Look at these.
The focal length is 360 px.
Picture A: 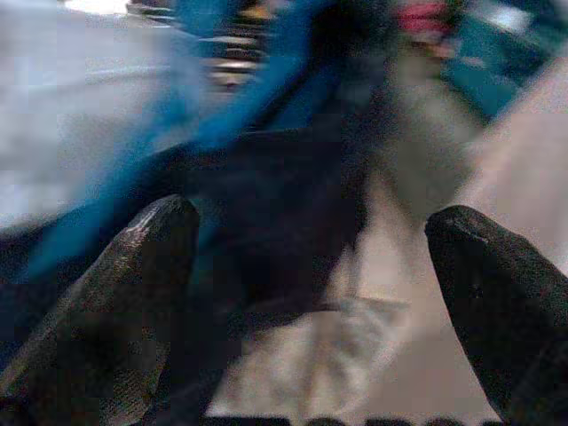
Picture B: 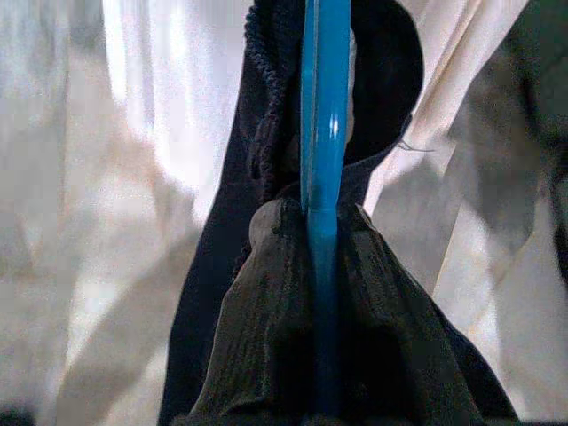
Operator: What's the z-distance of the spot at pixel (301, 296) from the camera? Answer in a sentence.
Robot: Seen from the camera, the spot at pixel (301, 296) lies at a depth of 2.4 in.
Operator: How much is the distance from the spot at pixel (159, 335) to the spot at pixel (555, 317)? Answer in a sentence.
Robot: From the spot at pixel (159, 335) to the spot at pixel (555, 317) it is 33.2 in.
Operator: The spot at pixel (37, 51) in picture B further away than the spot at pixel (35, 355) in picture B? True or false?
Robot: True
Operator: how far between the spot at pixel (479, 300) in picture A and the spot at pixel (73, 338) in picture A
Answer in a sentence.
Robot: Taking depth into account, the spot at pixel (479, 300) in picture A and the spot at pixel (73, 338) in picture A are 3.0 in apart.
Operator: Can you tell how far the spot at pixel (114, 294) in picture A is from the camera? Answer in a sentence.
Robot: The distance from the camera to the spot at pixel (114, 294) in picture A comes out to 2.4 in.
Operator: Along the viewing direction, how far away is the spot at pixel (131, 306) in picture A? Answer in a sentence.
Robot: Looking through the camera, the spot at pixel (131, 306) in picture A is about 2.6 in away.
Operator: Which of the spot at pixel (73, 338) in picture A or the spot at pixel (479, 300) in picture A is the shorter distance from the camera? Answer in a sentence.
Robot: For the spot at pixel (73, 338) in picture A versus the spot at pixel (479, 300) in picture A, closer to the camera is the spot at pixel (73, 338) in picture A.
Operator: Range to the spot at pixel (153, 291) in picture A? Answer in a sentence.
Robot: The camera depth at the spot at pixel (153, 291) in picture A is 2.9 in.
